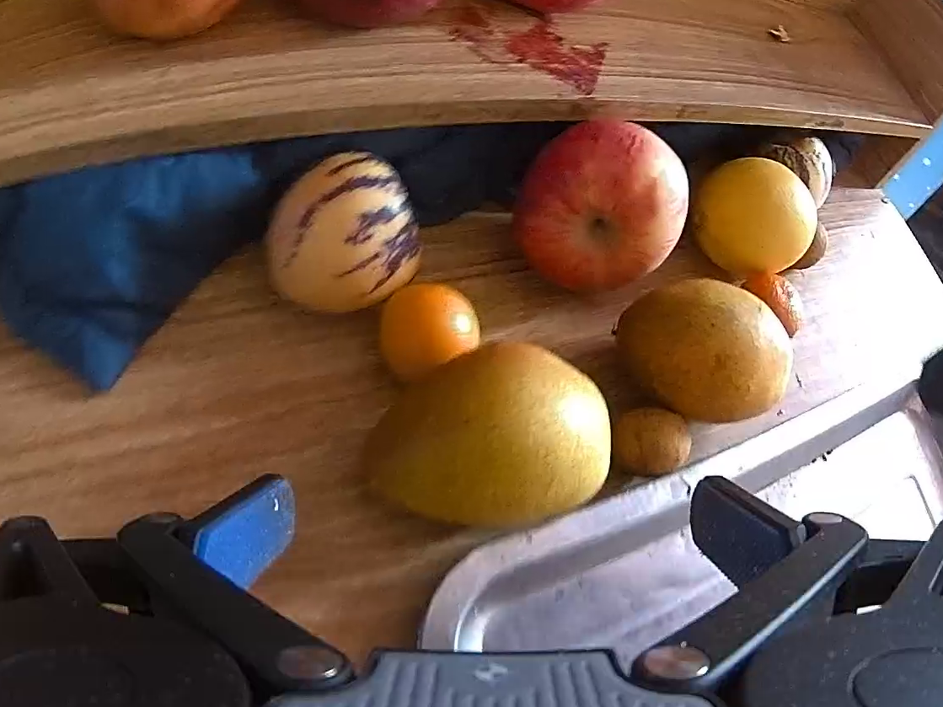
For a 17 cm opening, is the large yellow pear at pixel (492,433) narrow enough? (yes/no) Yes.
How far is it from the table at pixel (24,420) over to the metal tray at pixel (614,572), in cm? 21.2 cm.
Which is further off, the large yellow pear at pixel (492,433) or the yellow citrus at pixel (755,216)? The yellow citrus.
